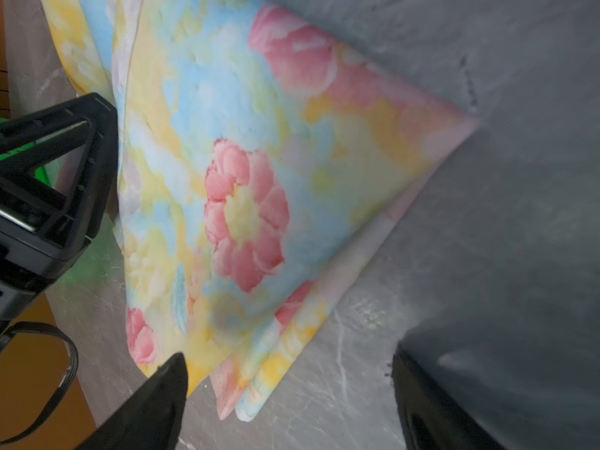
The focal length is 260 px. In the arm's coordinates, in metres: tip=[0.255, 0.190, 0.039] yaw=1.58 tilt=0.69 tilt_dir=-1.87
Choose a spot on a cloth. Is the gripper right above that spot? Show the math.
Cloth: pixel (274, 137)
Spot straight below the gripper: (320, 329)
Gap right in the image ≈ -0.011 m
Gap up in the image ≈ 0.075 m
Image right, in the arm's axes = (cos(yaw), sin(yaw)) = (cos(1.58), sin(1.58)) = (-0.009, 1.000)
Image up, in the arm's axes = (-sin(yaw), cos(yaw)) = (-1.000, -0.009)
Move = gap right × image right + gap up × image up = -0.011 × (-0.009, 1.000) + 0.075 × (-1.000, -0.009) = (-0.075, -0.012) m
Goal = tip + move = (0.255, 0.190) + (-0.075, -0.012) = (0.180, 0.178) m
Length of the move = √((-0.075)² + (-0.012)²) = 0.076 m
Lined up (within 0.02 m)? 0.076 ≥ 0.02, so no
